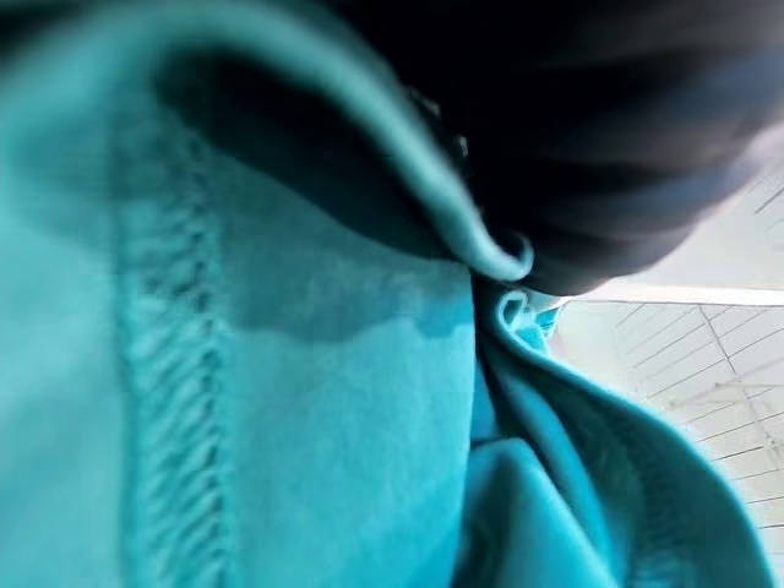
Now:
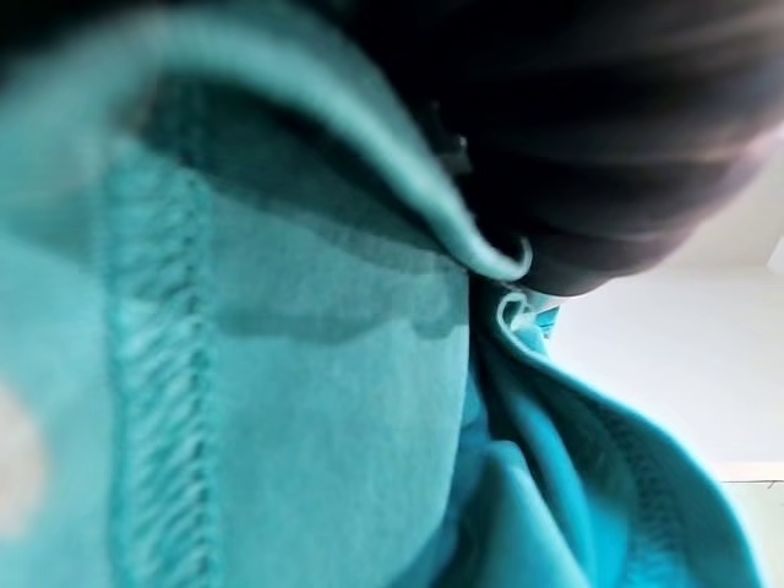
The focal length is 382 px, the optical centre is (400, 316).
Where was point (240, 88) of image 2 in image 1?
moved
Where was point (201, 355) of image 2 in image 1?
moved
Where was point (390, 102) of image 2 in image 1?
moved
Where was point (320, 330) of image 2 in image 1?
moved
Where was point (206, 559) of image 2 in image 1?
moved
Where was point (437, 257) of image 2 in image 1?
moved
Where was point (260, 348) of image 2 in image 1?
moved
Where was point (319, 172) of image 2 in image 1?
moved
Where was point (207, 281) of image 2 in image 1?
moved
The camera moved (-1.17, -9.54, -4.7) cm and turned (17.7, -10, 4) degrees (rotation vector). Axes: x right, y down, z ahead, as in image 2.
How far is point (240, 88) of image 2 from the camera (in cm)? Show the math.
Match in image 1: it moved, so can't triangulate
Depth ≈ 6.6 cm
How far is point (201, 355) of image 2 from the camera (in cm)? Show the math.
Match in image 1: it moved, so can't triangulate
Depth ≈ 6.7 cm
